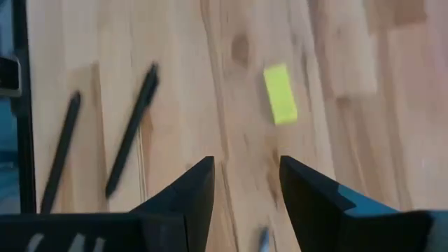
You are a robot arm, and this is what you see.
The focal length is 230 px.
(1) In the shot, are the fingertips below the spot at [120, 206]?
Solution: No.
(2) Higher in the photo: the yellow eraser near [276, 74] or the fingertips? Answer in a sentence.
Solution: In the photo, the yellow eraser near [276, 74] appears higher than the fingertips.
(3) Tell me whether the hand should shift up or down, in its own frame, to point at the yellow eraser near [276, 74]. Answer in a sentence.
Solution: It's up.
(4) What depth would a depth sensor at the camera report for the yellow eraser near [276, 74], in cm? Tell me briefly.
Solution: Approximately 19.9 cm.
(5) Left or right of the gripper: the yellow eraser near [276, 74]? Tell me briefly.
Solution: Right for the yellow eraser near [276, 74].
